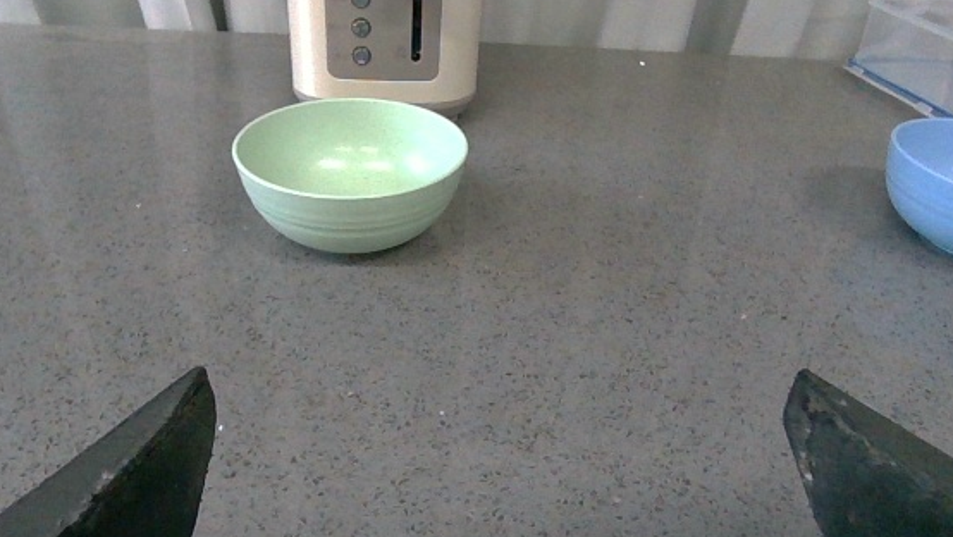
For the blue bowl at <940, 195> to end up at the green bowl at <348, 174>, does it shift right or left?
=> left
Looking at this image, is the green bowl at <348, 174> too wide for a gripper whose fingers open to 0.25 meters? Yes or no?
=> no
